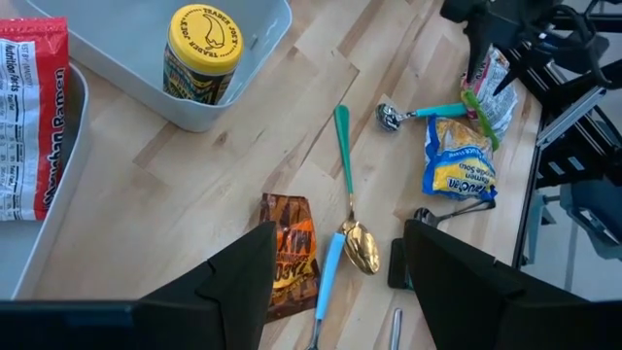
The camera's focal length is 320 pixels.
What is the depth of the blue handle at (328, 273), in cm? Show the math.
Real span ≈ 8.7 cm
Edges: (317, 318), (339, 233)
Apparent span = √((339 − 317)² + (318 − 233)²) = 88 px
Distance = focal length × real span / apparent span = 320 × 8.7 / 88 = 31.6 cm
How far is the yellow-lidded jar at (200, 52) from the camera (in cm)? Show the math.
Real span ≈ 4.8 cm
Edges: (166, 45), (238, 61)
Apparent span = √((238 − 166)² + (61 − 45)²) = 74 px
Distance = focal length × real span / apparent span = 320 × 4.8 / 74 = 20.8 cm
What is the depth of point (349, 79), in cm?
41.1
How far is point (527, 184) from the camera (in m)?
0.55
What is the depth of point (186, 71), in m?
0.22
